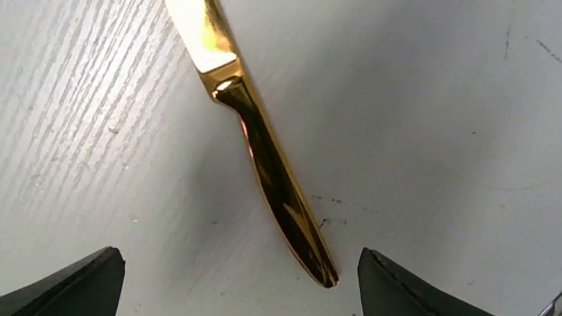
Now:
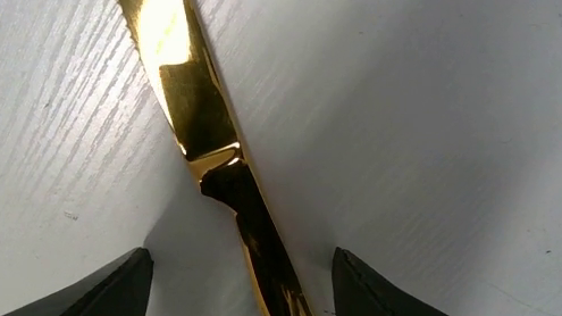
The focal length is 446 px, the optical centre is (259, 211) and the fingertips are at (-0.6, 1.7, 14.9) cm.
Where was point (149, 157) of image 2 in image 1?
[172, 78]
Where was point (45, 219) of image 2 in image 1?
[94, 135]
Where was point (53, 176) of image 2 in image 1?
[100, 99]
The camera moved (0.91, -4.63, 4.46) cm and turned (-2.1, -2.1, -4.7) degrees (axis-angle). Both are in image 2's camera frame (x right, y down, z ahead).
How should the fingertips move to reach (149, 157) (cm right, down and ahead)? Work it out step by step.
In image 1: (172, 78)
Lens distortion: small
Without the rotation = (172, 78) rotated by (2.1, 2.1, 4.7) degrees = (200, 55)
Parallax in y = 55 - 157 = -102 px
Pixels from centre = 55 - 211 = -156 px
Depth = (focal length * move down - pixels from centre * move ahead) / parallax = (446 * (-4.63) - (-156) * 4.46) / (-102) = (-2064.98 - (-695.76)) / (-102) = -1369.22 / (-102) = 13.4 cm
Right of the camera = (x - centre x) * depth / focal length = (149 - 259) * 13.4 / 446 = -3.3 cm
Down from the camera = (y - centre y) * depth / focal length = (157 - 211) * 13.4 / 446 = -1.6 cm
Offset = (right, down, depth) - fingertips = (-3.3, -1.6, 13.4) - (-0.6, 1.7, 14.9) = (-2.7, -3.3, -1.5) cm
Between the fingers? no
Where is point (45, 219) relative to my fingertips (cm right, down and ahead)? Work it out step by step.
In image 1: (94, 135)
Lens distortion: small
Without the rotation = (94, 135) rotated by (2.1, 2.1, 4.7) degrees = (119, 107)
Parallax in y = 107 - 219 = -112 px
Pixels from centre = 107 - 211 = -104 px
Depth = (focal length * move down - pixels from centre * move ahead) / parallax = (446 * (-4.63) - (-104) * 4.46) / (-112) = (-2064.98 - (-463.84)) / (-112) = -1601.14 / (-112) = 14.3 cm
Right of the camera = (x - centre x) * depth / focal length = (45 - 259) * 14.3 / 446 = -6.9 cm
Down from the camera = (y - centre y) * depth / focal length = (219 - 211) * 14.3 / 446 = 0.3 cm
Offset = (right, down, depth) - fingertips = (-6.9, 0.3, 14.3) - (-0.6, 1.7, 14.9) = (-6.3, -1.4, -0.6) cm
Between the fingers? no
